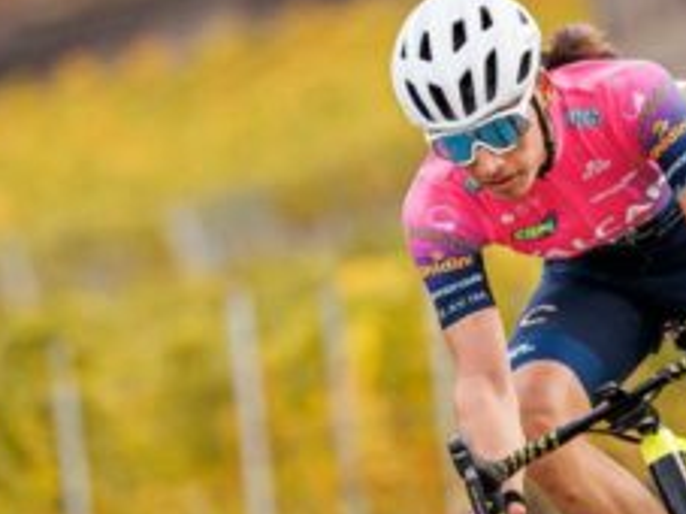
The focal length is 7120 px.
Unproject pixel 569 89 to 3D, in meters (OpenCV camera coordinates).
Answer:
(0.52, -0.38, 16.19)

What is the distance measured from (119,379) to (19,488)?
22.1ft

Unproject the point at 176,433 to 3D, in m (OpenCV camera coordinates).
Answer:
(-1.10, 1.17, 47.11)

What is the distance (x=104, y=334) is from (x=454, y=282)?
118ft

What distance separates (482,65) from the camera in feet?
48.5

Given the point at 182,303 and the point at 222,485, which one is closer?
the point at 222,485

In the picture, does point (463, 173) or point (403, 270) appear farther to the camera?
point (403, 270)

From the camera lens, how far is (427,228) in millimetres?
16048

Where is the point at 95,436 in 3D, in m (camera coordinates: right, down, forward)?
(-1.45, 1.05, 41.68)

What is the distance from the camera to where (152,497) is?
137 ft

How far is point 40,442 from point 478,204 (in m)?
25.1

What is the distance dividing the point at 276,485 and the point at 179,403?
2.81 feet

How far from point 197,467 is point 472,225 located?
1216 inches

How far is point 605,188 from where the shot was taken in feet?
53.1

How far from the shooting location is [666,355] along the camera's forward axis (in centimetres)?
4228

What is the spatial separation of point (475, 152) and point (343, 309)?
33291 mm

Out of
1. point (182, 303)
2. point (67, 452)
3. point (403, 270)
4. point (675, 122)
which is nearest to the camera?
point (675, 122)

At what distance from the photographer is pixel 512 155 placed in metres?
15.3

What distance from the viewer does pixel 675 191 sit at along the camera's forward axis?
15.8 m

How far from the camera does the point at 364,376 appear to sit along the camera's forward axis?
47682 millimetres

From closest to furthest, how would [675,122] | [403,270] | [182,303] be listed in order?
[675,122] < [403,270] < [182,303]

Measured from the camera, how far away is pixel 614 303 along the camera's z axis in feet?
54.9

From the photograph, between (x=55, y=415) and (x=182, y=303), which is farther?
(x=182, y=303)
